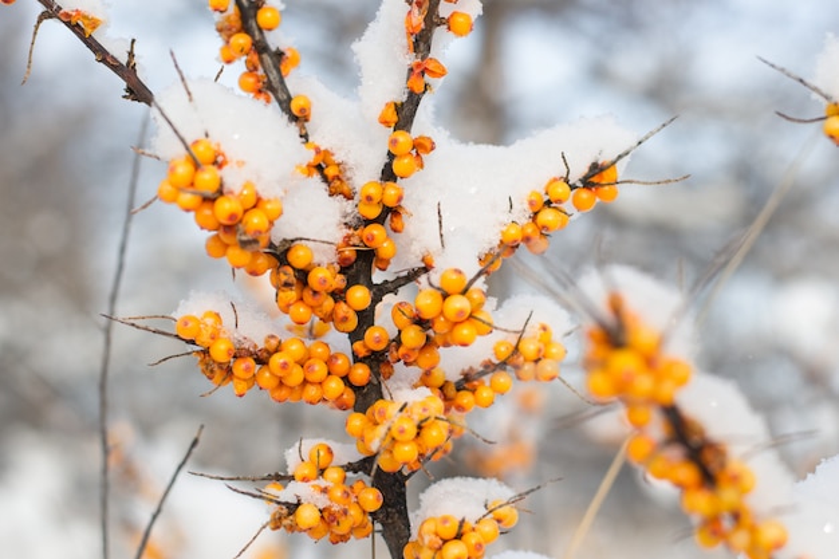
Calculate the distance from the cluster of orange berries @ column 272, row 363 to the point at column 465, row 259. (Unit: inches) Digits only.
2.5

Calculate the distance from the point at column 337, row 254 to the point at column 824, row 83. (Unit: inches) Digits only.
5.7

What's the depth of the cluster of orange berries @ column 272, row 363 in this frame? (Unit: inches) Digits only.
11.2

does the camera sit more than 5 inches from the point at column 465, row 259
Answer yes or no.
yes

How far does the camera sit from the point at column 337, row 254? (Unit: inches) Digits only.
11.6

distance from camera to the point at column 554, row 187? (Unit: inches) Digits only.
11.8

